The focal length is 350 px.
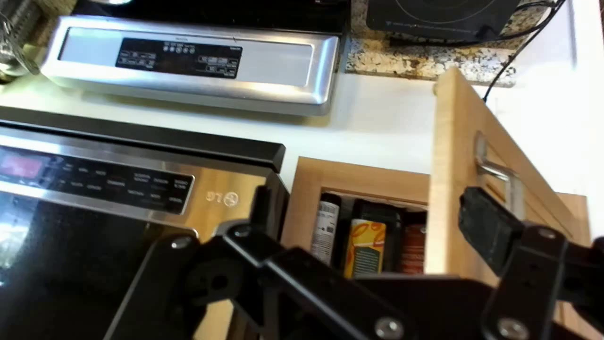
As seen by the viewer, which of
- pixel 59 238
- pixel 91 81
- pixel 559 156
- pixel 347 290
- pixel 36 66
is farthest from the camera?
pixel 36 66

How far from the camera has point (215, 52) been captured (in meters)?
0.82

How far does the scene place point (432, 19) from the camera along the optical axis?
74.2 cm

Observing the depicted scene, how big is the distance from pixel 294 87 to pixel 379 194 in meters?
0.38

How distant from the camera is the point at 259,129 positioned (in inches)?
35.89

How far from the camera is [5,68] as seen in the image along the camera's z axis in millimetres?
1005

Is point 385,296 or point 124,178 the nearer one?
point 385,296

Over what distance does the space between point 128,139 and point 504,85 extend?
813 mm

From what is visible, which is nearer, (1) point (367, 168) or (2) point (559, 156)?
(1) point (367, 168)

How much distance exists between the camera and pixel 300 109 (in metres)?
0.79

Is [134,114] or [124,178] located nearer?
[124,178]

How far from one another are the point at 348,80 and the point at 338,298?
0.88 metres

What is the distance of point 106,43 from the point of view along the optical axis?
35.06 inches

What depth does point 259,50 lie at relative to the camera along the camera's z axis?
2.629 feet

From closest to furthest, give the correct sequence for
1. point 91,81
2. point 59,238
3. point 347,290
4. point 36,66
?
1. point 347,290
2. point 59,238
3. point 91,81
4. point 36,66

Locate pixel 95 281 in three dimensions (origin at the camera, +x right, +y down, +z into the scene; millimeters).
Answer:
(-240, 127, 398)

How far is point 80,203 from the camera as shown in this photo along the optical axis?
0.44 meters

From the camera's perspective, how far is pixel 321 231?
0.49 metres

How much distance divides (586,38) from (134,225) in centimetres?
103.0

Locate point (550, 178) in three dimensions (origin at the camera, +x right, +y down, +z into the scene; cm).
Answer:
(53.0, 1.7, 74.6)

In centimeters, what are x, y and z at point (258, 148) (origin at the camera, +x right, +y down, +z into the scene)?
(-6.0, -2.9, 45.0)

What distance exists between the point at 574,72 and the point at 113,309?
39.90 inches

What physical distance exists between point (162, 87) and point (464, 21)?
0.70 metres
